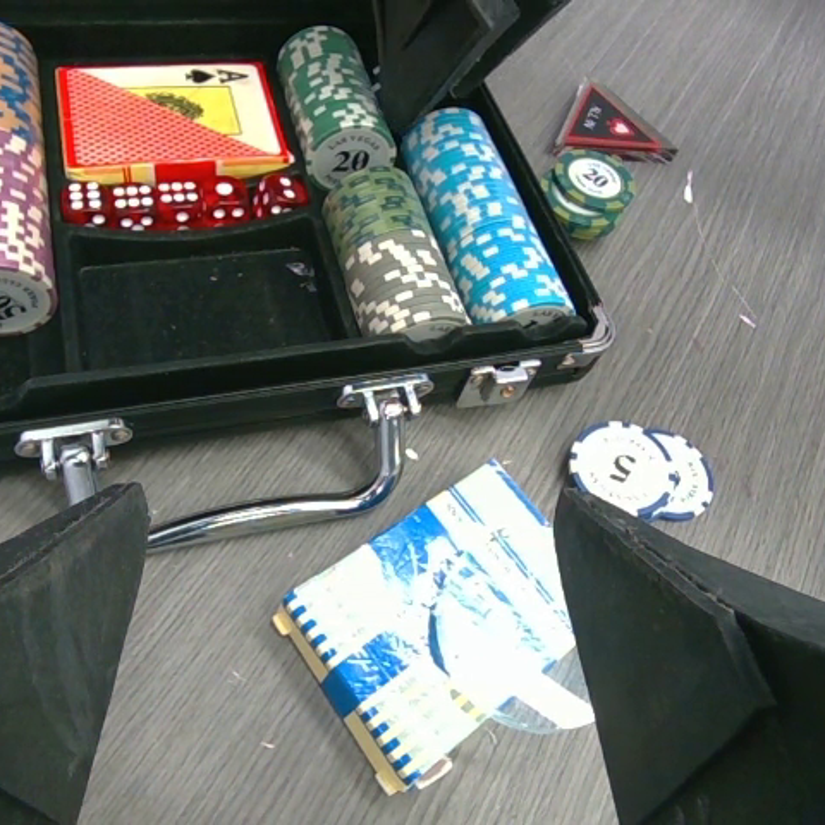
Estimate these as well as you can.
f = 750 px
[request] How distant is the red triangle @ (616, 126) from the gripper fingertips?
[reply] 0.336m.
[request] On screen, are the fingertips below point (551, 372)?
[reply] Yes.
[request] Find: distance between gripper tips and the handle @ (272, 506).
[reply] 0.109m.
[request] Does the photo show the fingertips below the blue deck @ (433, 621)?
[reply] No.
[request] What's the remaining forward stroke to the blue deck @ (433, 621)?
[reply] 0.016m.
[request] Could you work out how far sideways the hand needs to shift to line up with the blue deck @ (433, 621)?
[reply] Right: 0.025m.
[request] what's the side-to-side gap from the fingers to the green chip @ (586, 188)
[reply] Right: 0.109m.
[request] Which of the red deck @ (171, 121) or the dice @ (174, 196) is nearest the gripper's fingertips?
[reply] The dice.
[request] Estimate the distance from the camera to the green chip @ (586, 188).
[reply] 0.346m.
